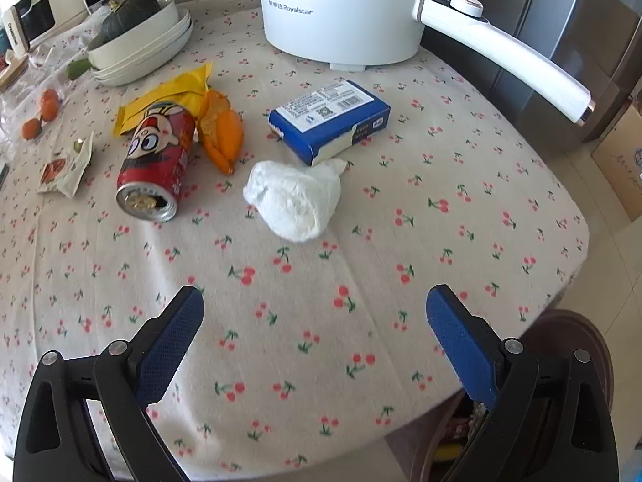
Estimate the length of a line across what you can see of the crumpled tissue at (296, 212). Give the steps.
True size ≈ 4.6 cm
Endpoints: (294, 166), (298, 242)
Size in pixels = √((298 − 294)² + (242 − 166)²) = 76 px
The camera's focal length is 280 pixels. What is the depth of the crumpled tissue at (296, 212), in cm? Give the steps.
Distance = focal length × true size ÷ size in pixels = 280 × 4.6 ÷ 76 = 16.9 cm
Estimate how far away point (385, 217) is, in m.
0.200
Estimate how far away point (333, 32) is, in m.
0.256
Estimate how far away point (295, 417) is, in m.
0.128
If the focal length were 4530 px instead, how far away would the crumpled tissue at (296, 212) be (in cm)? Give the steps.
Distance = focal length × true size ÷ size in pixels = 4530 × 4.6 ÷ 76 = 274.2 cm
